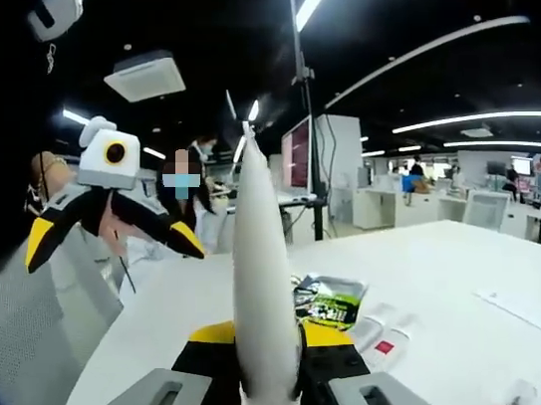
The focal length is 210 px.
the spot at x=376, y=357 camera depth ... 0.13 metres
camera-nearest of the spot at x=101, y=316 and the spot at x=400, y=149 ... the spot at x=101, y=316
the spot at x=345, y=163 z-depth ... 4.47 metres
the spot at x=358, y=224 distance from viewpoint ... 3.57 metres
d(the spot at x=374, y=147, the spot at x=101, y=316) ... 5.90 metres
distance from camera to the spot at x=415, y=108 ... 3.69 metres
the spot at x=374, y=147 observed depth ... 5.00 metres
